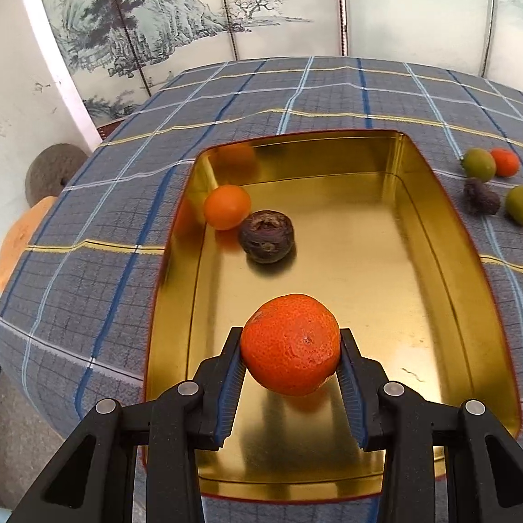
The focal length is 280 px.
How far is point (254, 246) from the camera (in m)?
0.186
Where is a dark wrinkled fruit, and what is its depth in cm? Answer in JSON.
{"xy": [266, 238], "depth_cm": 18.5}
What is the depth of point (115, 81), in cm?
101.2
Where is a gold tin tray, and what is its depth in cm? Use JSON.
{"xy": [385, 252], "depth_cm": 19.6}
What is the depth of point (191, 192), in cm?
19.4
